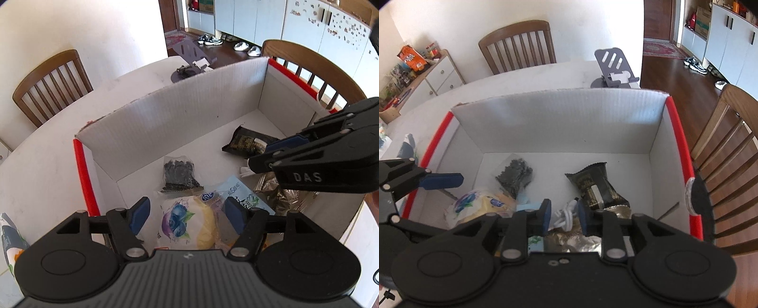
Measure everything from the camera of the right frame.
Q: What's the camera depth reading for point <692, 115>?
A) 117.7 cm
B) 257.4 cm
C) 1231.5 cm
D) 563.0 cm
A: A)
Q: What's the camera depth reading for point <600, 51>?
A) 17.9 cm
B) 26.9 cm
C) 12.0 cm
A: B)
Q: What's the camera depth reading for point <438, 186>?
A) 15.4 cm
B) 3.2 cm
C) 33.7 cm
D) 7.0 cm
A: A)
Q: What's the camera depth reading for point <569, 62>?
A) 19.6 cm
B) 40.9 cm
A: B)
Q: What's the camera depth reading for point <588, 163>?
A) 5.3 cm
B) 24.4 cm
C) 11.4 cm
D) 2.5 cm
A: B)
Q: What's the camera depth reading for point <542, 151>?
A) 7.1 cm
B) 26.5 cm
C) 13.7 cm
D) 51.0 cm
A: B)
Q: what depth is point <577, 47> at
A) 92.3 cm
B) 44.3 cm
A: A)
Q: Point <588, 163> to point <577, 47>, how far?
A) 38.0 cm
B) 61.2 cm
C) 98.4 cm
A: C)
